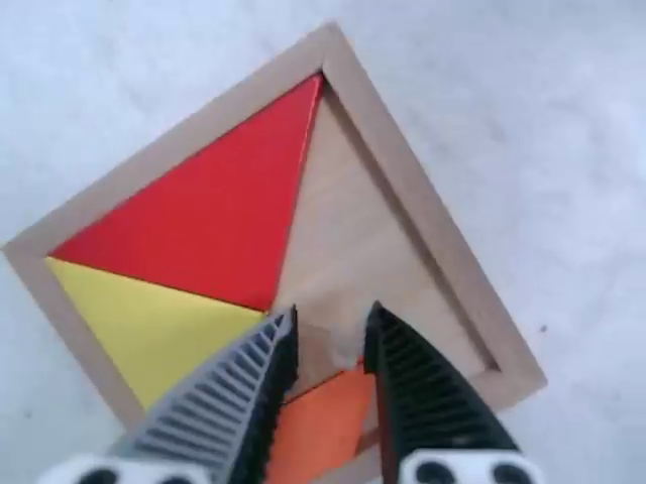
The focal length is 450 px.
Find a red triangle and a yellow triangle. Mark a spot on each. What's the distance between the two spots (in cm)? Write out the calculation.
Red triangle: at (205, 231), depth ≈ 13.0 cm
Yellow triangle: at (155, 330), depth ≈ 13.6 cm
Difference in the image plane ≈ 3.3 cm
Depth difference = 13.6 - 13.0 = 0.6 cm
Straight-line distance = sqrt(difference in the image plane^2 + depth difference^2) = sqrt(3.3^2 + 0.6^2) = 3.4 cm
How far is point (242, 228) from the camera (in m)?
0.129
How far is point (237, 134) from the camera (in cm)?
12.6
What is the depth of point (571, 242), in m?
0.133
